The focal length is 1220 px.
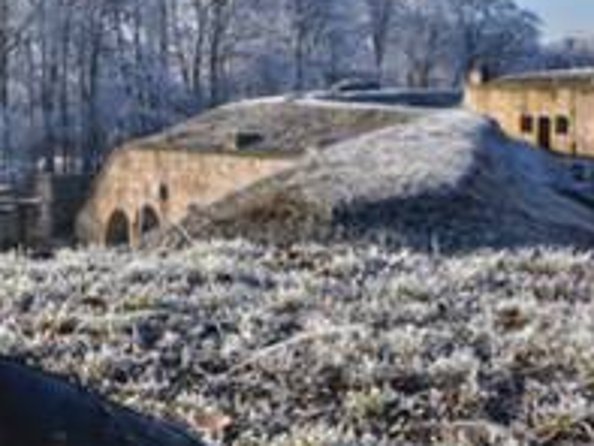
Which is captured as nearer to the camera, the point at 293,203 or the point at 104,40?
the point at 293,203

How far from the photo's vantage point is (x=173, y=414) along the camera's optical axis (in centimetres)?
622

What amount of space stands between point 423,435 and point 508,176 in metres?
18.6

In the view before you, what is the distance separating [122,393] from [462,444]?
1968 mm

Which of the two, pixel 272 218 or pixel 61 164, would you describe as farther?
pixel 61 164

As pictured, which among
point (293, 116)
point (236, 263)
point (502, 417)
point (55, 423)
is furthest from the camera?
point (293, 116)

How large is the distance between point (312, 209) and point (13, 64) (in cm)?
5986

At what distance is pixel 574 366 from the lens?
6420 mm

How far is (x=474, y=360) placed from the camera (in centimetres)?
654

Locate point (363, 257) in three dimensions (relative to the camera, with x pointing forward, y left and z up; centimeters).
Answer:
(994, -55, -28)

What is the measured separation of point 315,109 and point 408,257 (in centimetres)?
3354

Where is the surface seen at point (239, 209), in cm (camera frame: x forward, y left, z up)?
(1855, 82, 20)

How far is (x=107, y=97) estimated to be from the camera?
75712mm

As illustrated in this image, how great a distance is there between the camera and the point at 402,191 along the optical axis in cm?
1841

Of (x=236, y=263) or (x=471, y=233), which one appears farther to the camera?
(x=471, y=233)

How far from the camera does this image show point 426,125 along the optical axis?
95.8 feet

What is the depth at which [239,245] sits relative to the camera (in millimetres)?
10915

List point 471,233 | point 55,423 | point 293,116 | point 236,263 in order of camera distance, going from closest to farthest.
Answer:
1. point 55,423
2. point 236,263
3. point 471,233
4. point 293,116

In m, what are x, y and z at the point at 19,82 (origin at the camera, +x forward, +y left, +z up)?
(75.13, 16.02, 8.19)

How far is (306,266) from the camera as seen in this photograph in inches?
383

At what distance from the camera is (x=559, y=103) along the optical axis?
49.2 metres

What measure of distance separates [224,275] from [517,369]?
3.20m

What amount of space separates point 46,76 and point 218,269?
6587cm
